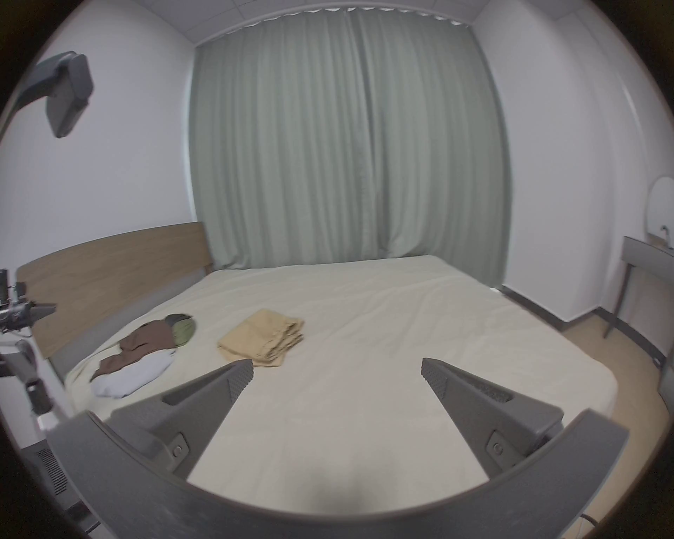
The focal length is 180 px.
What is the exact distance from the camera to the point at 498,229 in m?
1.256

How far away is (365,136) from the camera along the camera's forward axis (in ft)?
3.705

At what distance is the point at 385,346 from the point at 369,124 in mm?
1438

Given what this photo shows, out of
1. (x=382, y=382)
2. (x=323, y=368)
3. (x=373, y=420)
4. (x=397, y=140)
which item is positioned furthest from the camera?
(x=397, y=140)

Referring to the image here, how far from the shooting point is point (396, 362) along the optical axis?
17.02 inches

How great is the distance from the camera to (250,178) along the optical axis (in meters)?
1.313

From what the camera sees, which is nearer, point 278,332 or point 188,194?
point 278,332

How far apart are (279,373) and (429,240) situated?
1.428m

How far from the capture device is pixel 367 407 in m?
0.327

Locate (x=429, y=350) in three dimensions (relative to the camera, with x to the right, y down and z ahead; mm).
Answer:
(264, 225, 456)

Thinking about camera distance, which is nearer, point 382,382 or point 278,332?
point 382,382

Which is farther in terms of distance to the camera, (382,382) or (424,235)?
(424,235)

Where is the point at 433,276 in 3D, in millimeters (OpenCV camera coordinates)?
(570, 38, 987)

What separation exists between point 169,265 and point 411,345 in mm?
1533

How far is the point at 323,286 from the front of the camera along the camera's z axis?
1003 mm

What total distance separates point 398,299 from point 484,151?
1495 mm

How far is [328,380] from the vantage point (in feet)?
1.339

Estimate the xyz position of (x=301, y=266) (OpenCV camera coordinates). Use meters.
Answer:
(-0.275, -0.026, 1.449)

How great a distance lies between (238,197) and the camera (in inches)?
53.34

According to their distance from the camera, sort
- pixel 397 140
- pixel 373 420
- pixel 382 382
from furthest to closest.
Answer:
pixel 397 140 → pixel 382 382 → pixel 373 420

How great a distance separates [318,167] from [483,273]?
5.573 ft

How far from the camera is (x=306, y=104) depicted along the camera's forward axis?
1101mm

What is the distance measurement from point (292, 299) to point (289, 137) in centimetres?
120.5
